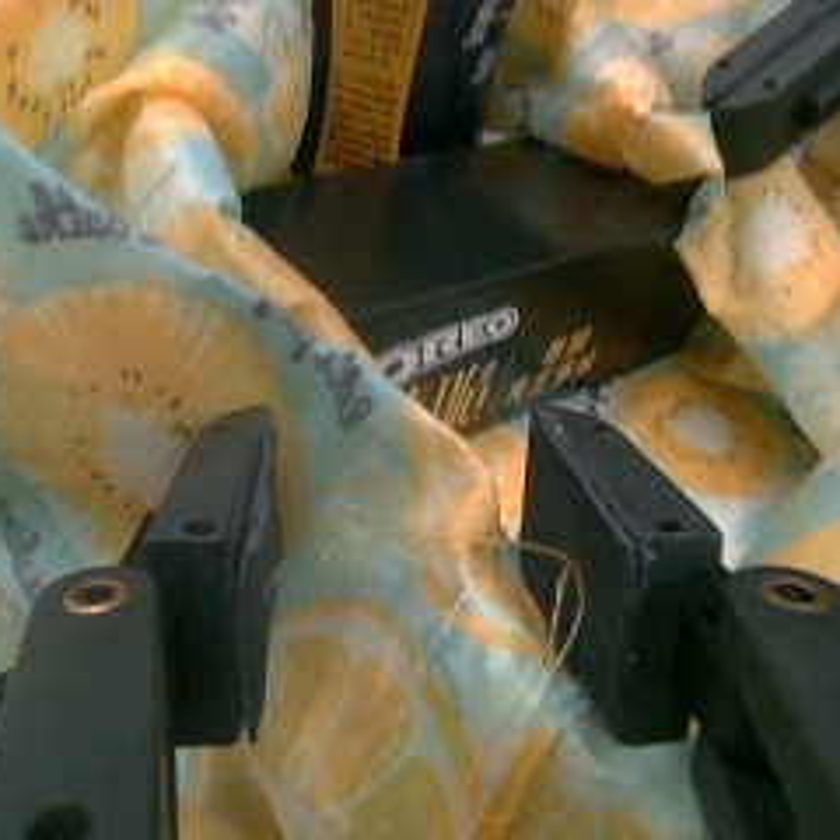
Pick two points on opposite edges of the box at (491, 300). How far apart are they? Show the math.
Actual size ≈ 6.7 cm
Edge pixels: (461, 151), (515, 412)
Size in pixels = √((515 - 461)² + (412 - 151)²) = 267 px
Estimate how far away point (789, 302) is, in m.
0.186
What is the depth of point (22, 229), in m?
0.093
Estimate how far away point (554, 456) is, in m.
0.093
